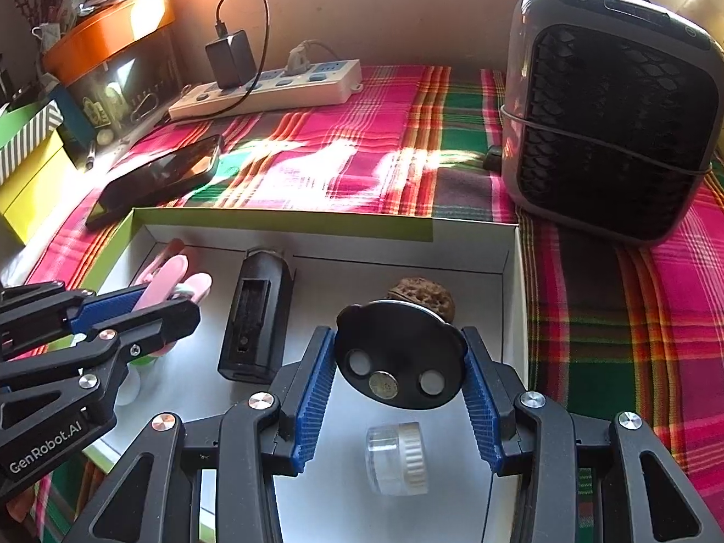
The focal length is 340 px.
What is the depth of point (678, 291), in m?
0.14
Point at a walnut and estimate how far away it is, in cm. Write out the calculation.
Pixel: (415, 289)
Opposite edges: (397, 284), (455, 307)
Size in pixels = √((455 − 397)² + (307 − 284)²) = 62 px
Physical size ≈ 2.5 cm
Depth = focal length × physical size ÷ size in pixels = 340 × 2.5 ÷ 62 = 13.7 cm
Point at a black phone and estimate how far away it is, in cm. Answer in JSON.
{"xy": [167, 178], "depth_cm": 24.7}
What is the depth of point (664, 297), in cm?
14.3
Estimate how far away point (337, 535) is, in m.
0.09
